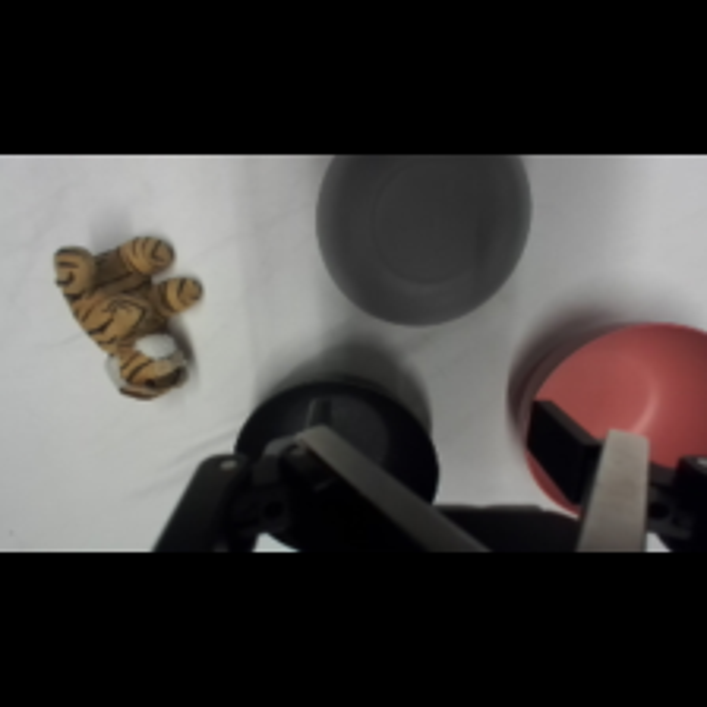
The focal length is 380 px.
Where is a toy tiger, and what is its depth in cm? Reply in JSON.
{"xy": [130, 314], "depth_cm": 28.7}
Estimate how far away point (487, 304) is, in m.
0.34
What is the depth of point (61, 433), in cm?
39.5
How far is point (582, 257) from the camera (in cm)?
32.6
